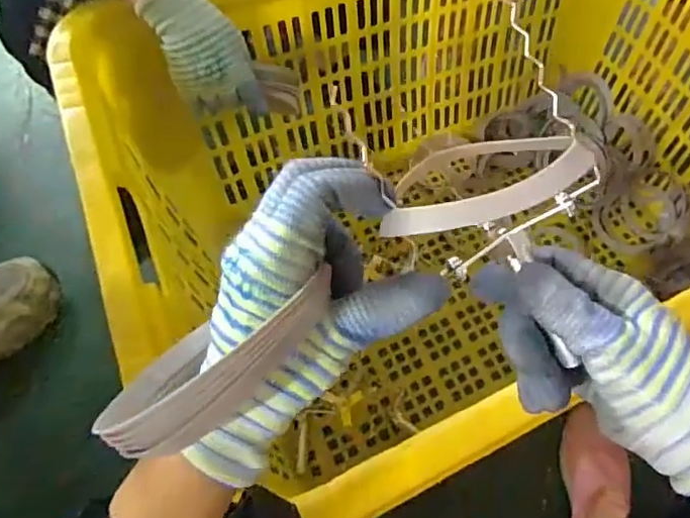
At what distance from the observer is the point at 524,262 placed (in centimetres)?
28.5

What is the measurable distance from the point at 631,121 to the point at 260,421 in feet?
2.946

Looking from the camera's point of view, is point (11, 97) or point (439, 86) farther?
point (11, 97)

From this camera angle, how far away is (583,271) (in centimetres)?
27.4

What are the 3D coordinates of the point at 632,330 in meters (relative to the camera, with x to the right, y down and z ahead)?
(0.132, 0.033, 0.248)

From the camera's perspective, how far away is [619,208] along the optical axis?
93.9 cm

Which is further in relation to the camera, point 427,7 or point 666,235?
point 666,235

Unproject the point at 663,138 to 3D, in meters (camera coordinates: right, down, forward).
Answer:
(0.531, -0.200, 0.870)

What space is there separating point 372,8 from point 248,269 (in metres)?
0.625

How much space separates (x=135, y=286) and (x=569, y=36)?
2.766ft

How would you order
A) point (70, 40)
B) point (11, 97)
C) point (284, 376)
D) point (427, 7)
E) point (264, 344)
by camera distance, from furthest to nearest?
point (11, 97) > point (427, 7) > point (70, 40) > point (284, 376) > point (264, 344)

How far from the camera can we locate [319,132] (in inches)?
35.54

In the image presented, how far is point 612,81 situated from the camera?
0.924m

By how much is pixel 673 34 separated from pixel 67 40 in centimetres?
80.4

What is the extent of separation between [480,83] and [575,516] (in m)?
0.680

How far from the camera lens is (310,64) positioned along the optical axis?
79.4cm

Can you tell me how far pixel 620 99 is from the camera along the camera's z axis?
0.920 m

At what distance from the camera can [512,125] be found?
1004 mm

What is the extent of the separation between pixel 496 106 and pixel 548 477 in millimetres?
629

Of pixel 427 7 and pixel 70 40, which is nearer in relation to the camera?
pixel 70 40

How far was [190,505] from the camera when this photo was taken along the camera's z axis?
264mm

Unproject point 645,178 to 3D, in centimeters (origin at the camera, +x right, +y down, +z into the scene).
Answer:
(53.1, -14.2, 93.2)

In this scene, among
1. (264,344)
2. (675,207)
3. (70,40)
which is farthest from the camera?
(675,207)
